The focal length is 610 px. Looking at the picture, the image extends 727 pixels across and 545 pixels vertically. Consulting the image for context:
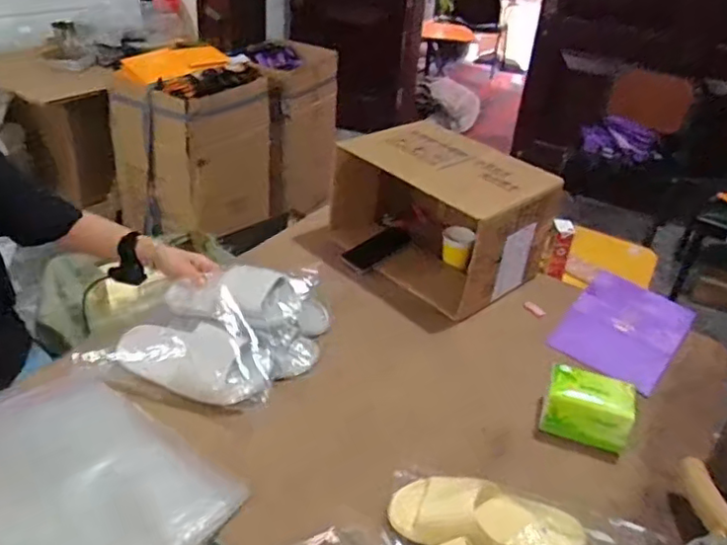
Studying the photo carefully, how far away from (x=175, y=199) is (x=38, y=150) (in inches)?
22.44

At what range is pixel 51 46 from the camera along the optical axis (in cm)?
222.5

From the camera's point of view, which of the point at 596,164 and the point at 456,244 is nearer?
the point at 456,244

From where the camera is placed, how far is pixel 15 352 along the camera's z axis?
1137mm

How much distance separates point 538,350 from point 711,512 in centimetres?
38.4

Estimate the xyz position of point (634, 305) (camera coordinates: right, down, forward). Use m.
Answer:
(0.510, 0.062, 1.124)

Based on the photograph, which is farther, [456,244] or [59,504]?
[456,244]

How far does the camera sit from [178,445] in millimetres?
882

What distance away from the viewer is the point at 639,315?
1101 millimetres

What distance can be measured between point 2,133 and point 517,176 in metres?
1.777

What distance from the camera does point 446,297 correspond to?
1.208 meters

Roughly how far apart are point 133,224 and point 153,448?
1.368 m

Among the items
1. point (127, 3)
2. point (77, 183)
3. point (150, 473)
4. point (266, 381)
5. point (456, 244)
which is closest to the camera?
point (150, 473)

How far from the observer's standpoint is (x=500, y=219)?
106.2 centimetres

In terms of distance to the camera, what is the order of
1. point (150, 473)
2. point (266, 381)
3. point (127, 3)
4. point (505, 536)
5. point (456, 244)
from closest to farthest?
point (505, 536) < point (150, 473) < point (266, 381) < point (456, 244) < point (127, 3)

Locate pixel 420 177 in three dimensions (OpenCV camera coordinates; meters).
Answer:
(0.107, -0.178, 1.135)

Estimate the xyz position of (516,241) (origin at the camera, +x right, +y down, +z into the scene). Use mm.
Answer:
(295, -60, 1163)

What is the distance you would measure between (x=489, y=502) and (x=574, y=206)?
206.3 centimetres

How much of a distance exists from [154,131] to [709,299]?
2.081 metres

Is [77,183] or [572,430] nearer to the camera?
[572,430]

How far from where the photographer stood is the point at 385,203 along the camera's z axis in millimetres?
1394

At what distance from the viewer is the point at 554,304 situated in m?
1.190

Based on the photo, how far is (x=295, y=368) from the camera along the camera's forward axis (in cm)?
99.2
